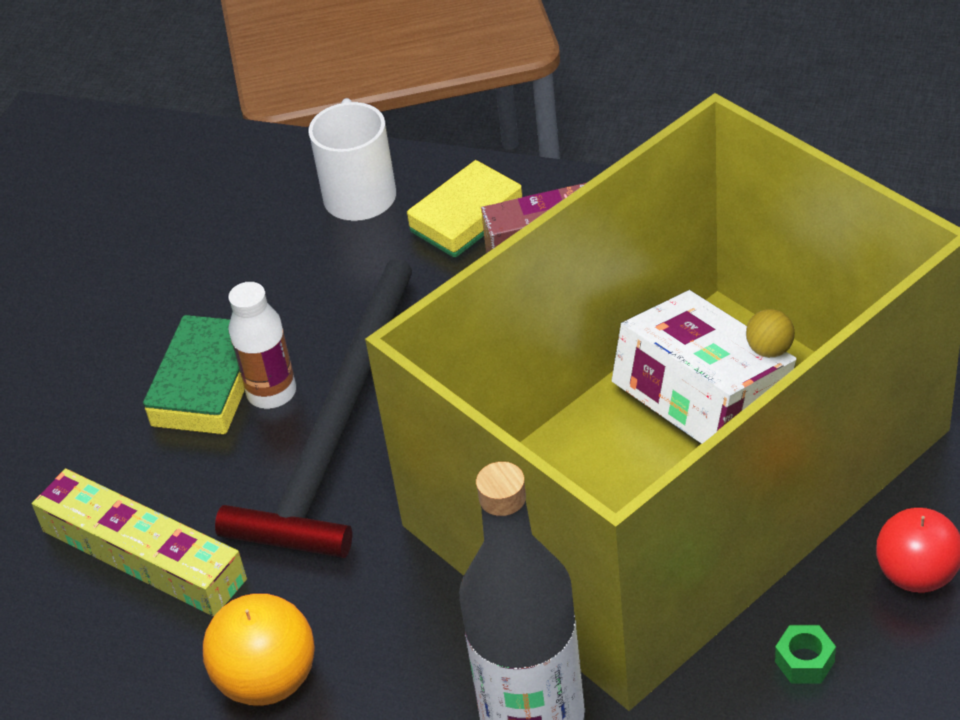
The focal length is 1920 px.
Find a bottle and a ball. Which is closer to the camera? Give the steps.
Bottle: pixel (518, 612), depth ~ 125.4 cm
Ball: pixel (770, 333), depth ~ 155.0 cm
Comparison: 125.4 < 155.0
Closer to the camera: bottle
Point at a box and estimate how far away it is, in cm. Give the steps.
Position in the image: (693, 364)
Opposite edges: (660, 414), (728, 315)
Size in the image = sqrt((728 - 660)**2 + (414 - 315)**2) = 120 px
True size ~ 10.3 cm
Depth = focal length * true size / size in the image = 1920 * 10.3 / 120 = 164.8 cm
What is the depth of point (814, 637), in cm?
143.9
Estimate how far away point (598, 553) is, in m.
1.317
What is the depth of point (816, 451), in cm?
143.2
